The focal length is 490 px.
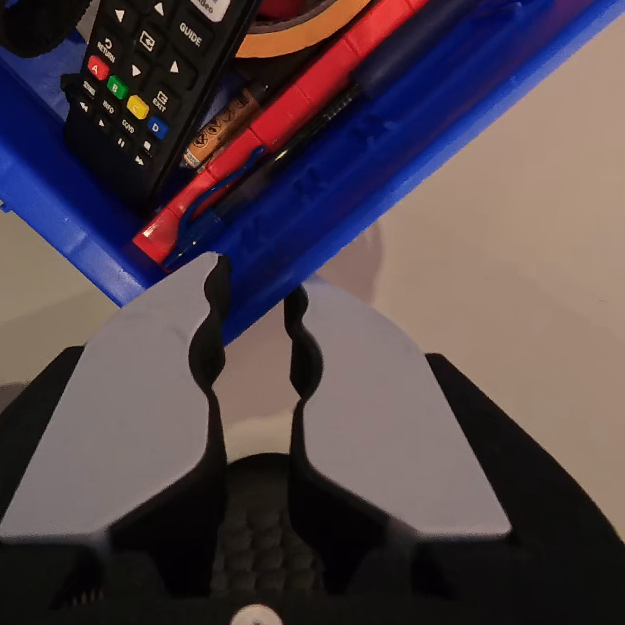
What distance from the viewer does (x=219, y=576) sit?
0.879 feet

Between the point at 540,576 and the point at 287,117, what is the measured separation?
139 mm

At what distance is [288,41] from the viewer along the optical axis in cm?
14.9

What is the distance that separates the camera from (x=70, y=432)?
75mm

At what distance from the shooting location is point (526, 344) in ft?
0.830

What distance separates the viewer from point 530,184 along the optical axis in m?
0.222

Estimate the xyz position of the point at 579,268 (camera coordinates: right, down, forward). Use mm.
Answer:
(121, -21, 240)

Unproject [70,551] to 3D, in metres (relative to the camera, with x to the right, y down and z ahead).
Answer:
(-0.031, 0.030, 0.061)

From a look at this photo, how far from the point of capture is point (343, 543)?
74 mm

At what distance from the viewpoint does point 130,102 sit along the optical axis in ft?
0.464

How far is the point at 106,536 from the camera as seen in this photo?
62mm

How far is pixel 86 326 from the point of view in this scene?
0.225m

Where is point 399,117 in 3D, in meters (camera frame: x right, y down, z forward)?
(0.022, -0.052, 0.132)
